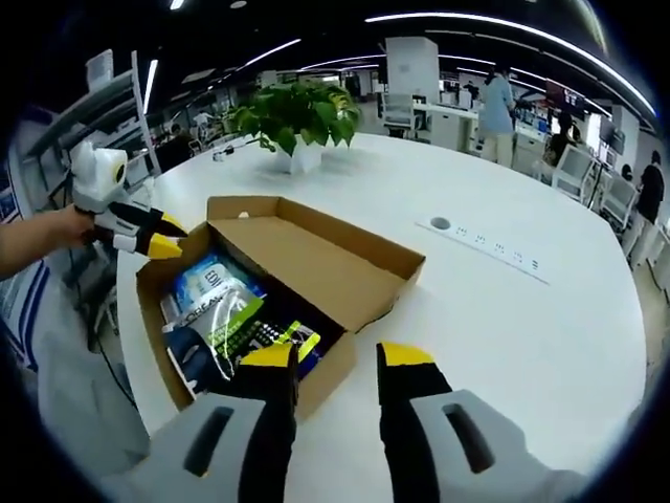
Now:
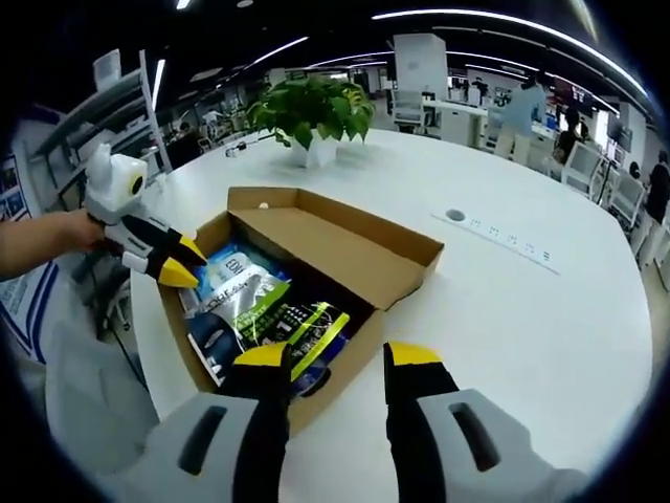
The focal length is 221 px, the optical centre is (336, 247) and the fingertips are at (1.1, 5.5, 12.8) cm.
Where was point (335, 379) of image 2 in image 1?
[309, 396]
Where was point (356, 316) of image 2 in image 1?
[326, 337]
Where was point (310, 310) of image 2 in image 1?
[281, 329]
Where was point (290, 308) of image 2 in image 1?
[263, 326]
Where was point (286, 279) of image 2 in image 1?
[261, 294]
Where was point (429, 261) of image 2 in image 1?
[410, 274]
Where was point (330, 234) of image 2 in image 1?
[308, 245]
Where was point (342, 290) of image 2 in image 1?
[313, 310]
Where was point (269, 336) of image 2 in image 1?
[242, 354]
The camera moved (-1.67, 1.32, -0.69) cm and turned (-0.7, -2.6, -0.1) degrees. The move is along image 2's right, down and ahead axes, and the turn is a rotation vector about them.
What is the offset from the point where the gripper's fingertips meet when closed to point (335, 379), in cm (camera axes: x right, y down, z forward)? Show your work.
Same point in image 1: (309, 396)
Lens distortion: too large to triangulate
Estimated depth ~ 15.2 cm
Right of the camera ~ 0.0 cm
Down from the camera ~ 10.4 cm
From the fingertips = (right, down, depth) - fingertips = (0.0, 10.4, 15.2) - (1.1, 5.5, 12.8) = (-1.1, 4.9, 2.4) cm
Between the fingers? no
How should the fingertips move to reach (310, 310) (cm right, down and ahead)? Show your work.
Same point in image 1: (281, 329)
Lens distortion: too large to triangulate
Estimated depth ~ 19.3 cm
Right of the camera ~ -2.3 cm
Down from the camera ~ 5.7 cm
From the fingertips = (right, down, depth) - fingertips = (-2.3, 5.7, 19.3) - (1.1, 5.5, 12.8) = (-3.4, 0.2, 6.5) cm
Between the fingers? no
